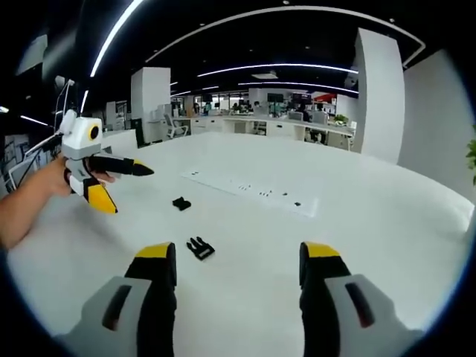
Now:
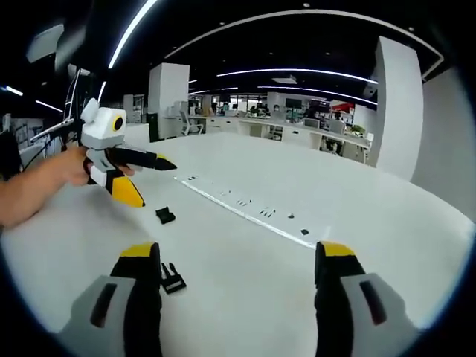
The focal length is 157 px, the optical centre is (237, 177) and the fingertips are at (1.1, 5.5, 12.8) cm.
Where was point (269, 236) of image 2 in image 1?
[269, 214]
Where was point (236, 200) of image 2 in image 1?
[237, 186]
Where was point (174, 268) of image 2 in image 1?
[201, 240]
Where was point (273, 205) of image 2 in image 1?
[269, 188]
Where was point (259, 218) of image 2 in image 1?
[258, 198]
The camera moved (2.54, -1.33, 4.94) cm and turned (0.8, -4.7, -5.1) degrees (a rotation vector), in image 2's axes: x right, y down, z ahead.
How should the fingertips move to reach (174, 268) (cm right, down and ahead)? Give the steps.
Same point in image 1: (201, 240)
Lens distortion: too large to triangulate
Depth by eye ≈ 12.2 cm
Right of the camera ≈ -5.9 cm
Down from the camera ≈ 8.6 cm
Offset = (right, down, depth) - fingertips = (-5.9, 8.6, 12.2) - (1.1, 5.5, 12.8) = (-7.0, 3.1, -0.6) cm
Between the fingers? no
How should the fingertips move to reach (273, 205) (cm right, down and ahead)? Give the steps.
Same point in image 1: (269, 188)
Lens distortion: too large to triangulate
Depth by eye ≈ 23.8 cm
Right of the camera ≈ 5.6 cm
Down from the camera ≈ 4.4 cm
Offset = (right, down, depth) - fingertips = (5.6, 4.4, 23.8) - (1.1, 5.5, 12.8) = (4.5, -1.1, 11.0) cm
Between the fingers? no
